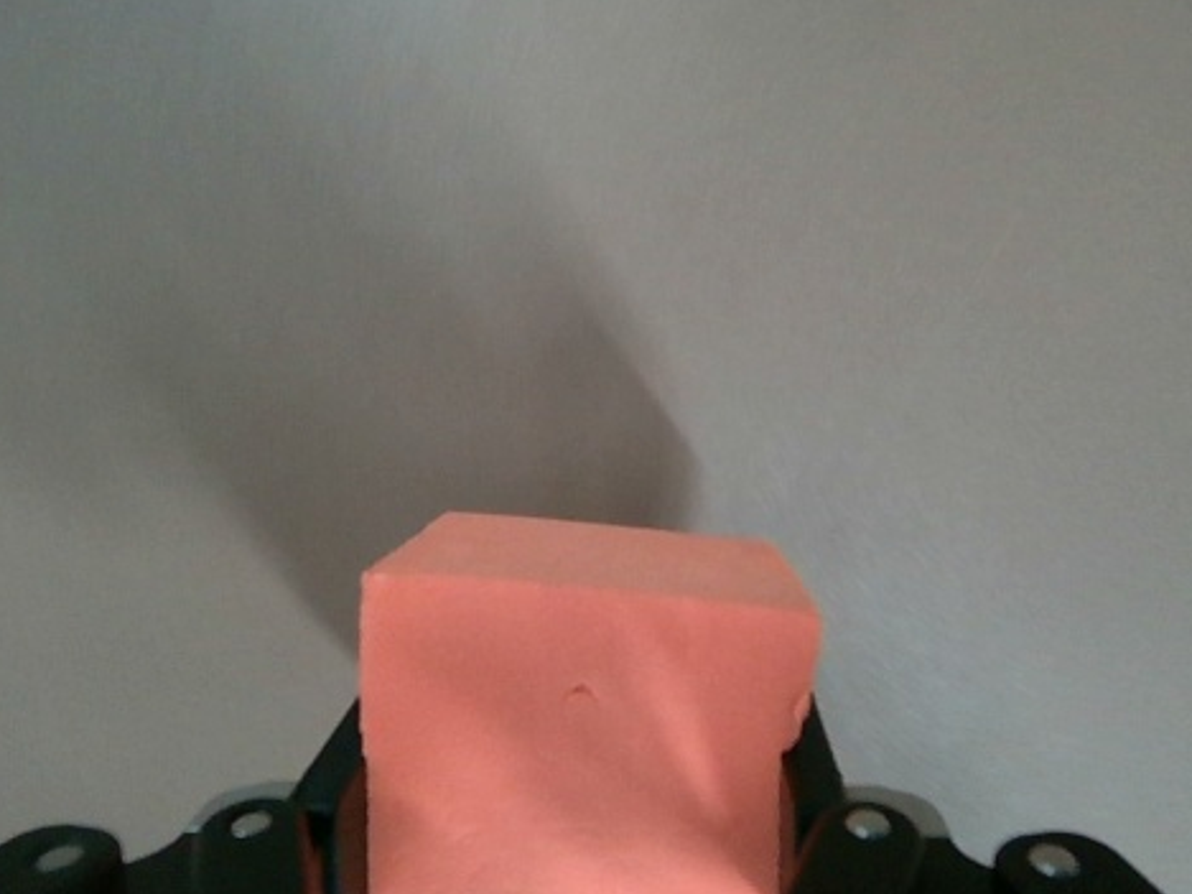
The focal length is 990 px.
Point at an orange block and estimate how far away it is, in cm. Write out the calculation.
Location: (584, 691)
Edges: (368, 753), (778, 771)
Size in the image = sqrt((778 - 368)**2 + (771 - 753)**2) = 410 px
Physical size ~ 5.3 cm
Depth = focal length * physical size / size in the image = 990 * 5.3 / 410 = 12.8 cm
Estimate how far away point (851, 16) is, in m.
0.20
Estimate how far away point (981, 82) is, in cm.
20.9
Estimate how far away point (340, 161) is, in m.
0.20
